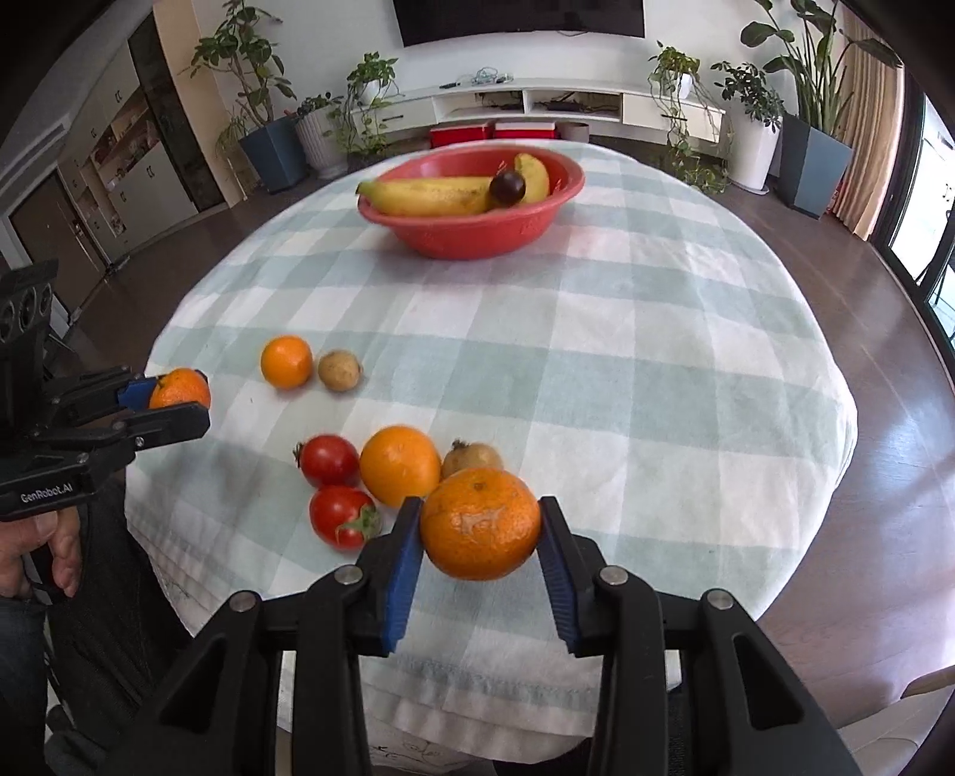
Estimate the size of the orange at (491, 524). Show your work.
Real size ≈ 3.6 cm
Opposite edges: (419, 524), (540, 524)
Apparent size = 540 - 419 = 121 px
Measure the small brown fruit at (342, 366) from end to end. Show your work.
Real size ≈ 2.6 cm
Opposite edges: (324, 385), (354, 355)
Apparent size = √((354 - 324)² + (385 - 355)²) = 42 px
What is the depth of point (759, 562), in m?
0.129
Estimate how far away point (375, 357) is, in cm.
23.4
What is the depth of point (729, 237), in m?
0.274
